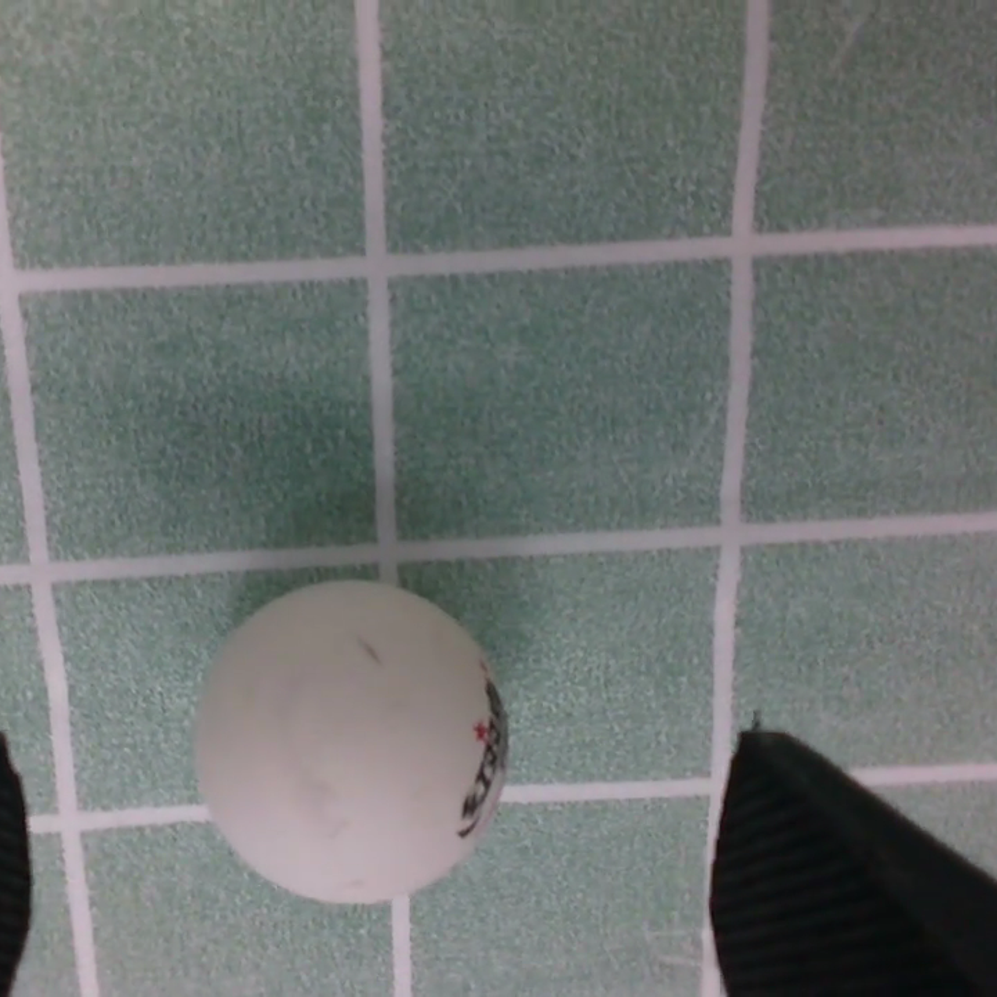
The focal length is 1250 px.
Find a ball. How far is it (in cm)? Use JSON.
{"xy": [352, 731], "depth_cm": 13.9}
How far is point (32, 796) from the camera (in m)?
0.17
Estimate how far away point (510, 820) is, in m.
0.18
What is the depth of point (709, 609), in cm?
17.0
